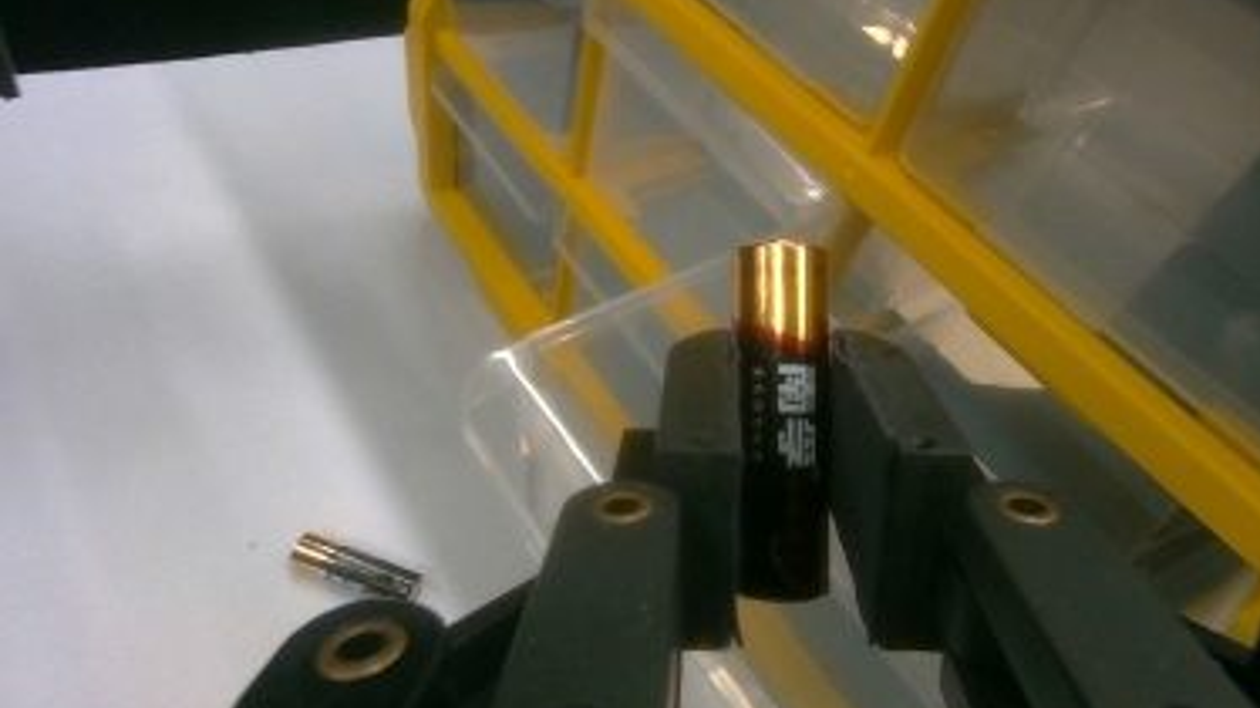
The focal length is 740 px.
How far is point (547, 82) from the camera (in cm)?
29.4
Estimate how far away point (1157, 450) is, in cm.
14.4
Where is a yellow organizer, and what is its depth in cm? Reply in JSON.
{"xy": [934, 62], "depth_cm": 16.1}
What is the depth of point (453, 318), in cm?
38.5
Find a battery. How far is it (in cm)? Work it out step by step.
Location: (779, 278)
Edges: (781, 241), (781, 598)
Apparent size = 598 - 241 = 357 px
True size: about 4.5 cm
Distance = focal length * true size / apparent size = 740 * 4.5 / 357 = 9.3 cm
